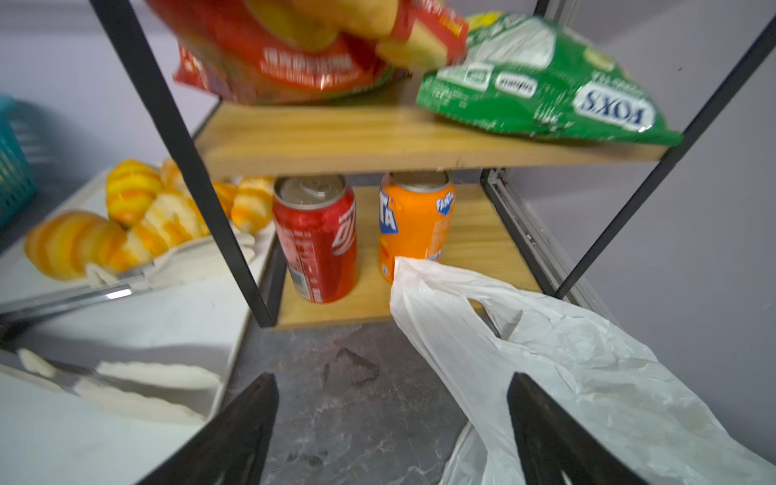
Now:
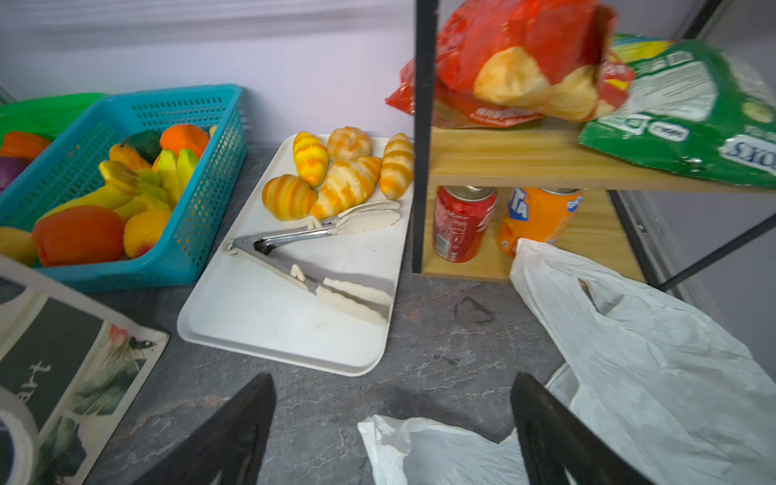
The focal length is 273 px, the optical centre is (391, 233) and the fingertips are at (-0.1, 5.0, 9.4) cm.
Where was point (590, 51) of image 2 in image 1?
out of view
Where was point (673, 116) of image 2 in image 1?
[516, 63]
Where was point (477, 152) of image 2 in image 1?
[293, 131]
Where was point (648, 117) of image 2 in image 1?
[490, 66]
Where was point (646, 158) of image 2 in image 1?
[498, 120]
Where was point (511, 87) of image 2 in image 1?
out of view
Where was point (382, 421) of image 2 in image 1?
out of view
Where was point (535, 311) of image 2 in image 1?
[422, 351]
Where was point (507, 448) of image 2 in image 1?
out of view
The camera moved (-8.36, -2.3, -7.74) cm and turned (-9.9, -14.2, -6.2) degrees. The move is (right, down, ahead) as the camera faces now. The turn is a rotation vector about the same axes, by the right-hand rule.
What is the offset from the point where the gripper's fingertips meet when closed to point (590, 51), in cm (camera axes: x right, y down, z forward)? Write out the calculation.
Match in image 1: out of view, so can't triangulate
Estimated depth ≈ 12.3 cm
Right of the camera ≈ 9.0 cm
Down from the camera ≈ -7.7 cm
From the fingertips = (right, down, depth) - fingertips = (9.0, -7.7, 12.3) - (-0.1, 5.0, 9.4) = (9.1, -12.7, 2.9) cm
Between the fingers? no
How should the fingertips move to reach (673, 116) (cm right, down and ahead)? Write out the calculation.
Match in image 1: (516, 63)
Lens distortion: small
Without the rotation = (516, 63) rotated by (9.9, 14.2, 6.2) degrees = (669, -31)
Parallax in y = -31 - 116 = -147 px
Pixels from centre = -31 - 233 = -264 px
Depth = (focal length · move down - pixels from centre · move ahead) / parallax = (273 · (-2.3) - (-264) · (-7.74)) / (-147) = (-627.9 - 2043.36) / (-147) = -2671.26 / (-147) = 18.2 cm
Right of the camera ≈ 18.9 cm
Down from the camera ≈ -7.4 cm
From the fingertips = (right, down, depth) - fingertips = (18.9, -7.4, 18.2) - (-0.1, 5.0, 9.4) = (19.0, -12.4, 8.8) cm
Between the fingers? no
